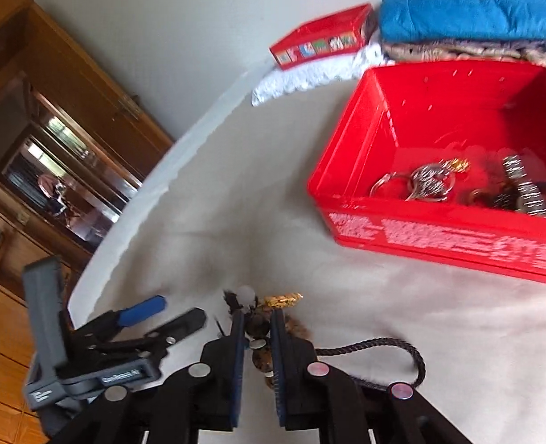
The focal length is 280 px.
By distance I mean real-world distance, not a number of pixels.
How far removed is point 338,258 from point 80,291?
0.608 meters

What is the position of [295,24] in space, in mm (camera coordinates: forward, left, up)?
(696, -79, 622)

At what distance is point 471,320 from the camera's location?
0.144m

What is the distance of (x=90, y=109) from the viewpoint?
1386 millimetres

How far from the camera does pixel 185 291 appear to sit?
314mm

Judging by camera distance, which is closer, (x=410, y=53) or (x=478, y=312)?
(x=478, y=312)

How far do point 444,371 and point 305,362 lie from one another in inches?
5.00

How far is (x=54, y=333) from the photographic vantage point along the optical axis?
0.431 ft

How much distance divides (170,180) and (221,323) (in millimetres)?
415

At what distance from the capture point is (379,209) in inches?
6.82

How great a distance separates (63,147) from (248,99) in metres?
3.684

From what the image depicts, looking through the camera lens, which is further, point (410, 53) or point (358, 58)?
point (358, 58)

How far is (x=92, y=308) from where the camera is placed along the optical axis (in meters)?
0.437

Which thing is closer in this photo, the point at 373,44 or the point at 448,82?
the point at 448,82

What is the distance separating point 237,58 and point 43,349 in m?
1.056

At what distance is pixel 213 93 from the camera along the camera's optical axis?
1.117 meters

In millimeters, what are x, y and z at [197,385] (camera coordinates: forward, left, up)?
(64, 21, -45)

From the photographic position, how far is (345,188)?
26.3cm

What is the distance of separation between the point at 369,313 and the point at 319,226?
105 millimetres

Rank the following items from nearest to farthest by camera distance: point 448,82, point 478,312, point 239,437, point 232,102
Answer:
1. point 478,312
2. point 239,437
3. point 448,82
4. point 232,102

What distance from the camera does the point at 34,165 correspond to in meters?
2.904

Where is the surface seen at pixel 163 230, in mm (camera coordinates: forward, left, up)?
(445, 188, -12)

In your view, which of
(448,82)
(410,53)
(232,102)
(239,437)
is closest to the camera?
(239,437)
